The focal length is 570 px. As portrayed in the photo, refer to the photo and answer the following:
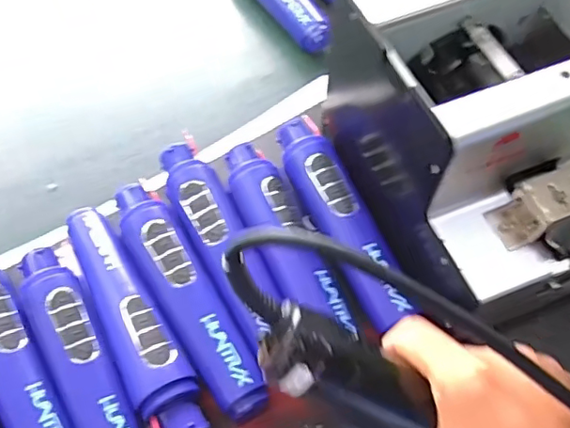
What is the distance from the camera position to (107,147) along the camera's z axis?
18.31 inches

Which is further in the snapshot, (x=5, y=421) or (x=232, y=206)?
(x=232, y=206)

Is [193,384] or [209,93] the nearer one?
[193,384]

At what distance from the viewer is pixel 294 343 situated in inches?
9.86

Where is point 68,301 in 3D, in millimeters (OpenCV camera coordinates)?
(-136, 55, 347)

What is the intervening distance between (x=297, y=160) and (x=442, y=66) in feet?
0.373

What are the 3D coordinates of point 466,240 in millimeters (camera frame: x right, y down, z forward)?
(98, 14, 315)

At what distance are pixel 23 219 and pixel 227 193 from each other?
166mm

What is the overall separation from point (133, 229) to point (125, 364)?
91 millimetres

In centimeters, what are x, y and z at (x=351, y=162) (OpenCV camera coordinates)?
(4.6, -3.6, 39.9)

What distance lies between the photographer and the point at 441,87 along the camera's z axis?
1.239 feet

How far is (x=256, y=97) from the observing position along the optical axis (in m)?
0.503

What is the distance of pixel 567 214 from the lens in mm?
300

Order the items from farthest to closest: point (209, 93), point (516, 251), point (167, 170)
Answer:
point (209, 93) > point (167, 170) > point (516, 251)

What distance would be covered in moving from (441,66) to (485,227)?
0.378 ft

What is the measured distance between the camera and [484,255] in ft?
1.026

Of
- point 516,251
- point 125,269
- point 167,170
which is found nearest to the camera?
point 516,251

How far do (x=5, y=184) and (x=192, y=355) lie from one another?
227mm

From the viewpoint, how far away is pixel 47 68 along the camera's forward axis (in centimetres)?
55.1

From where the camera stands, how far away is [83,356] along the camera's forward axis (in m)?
0.329

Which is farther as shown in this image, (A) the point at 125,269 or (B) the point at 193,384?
(A) the point at 125,269

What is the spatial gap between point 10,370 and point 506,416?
0.886 feet

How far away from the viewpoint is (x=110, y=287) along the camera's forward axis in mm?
357
